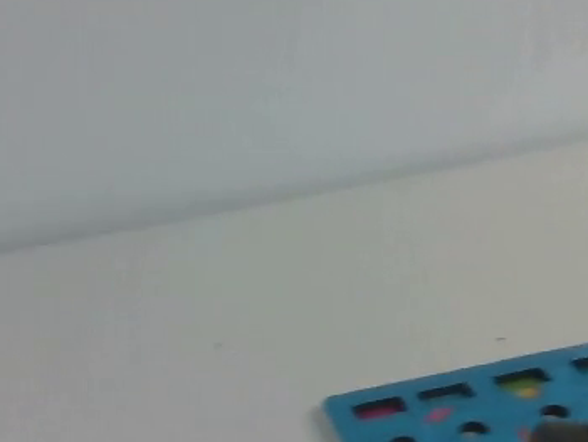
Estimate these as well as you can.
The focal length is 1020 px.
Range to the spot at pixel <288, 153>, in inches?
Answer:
30.0
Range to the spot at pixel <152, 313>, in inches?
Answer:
24.3
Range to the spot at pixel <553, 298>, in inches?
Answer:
22.6
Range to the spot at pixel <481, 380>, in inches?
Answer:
19.4
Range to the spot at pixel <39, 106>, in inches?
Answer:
27.4
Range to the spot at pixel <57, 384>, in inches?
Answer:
21.4
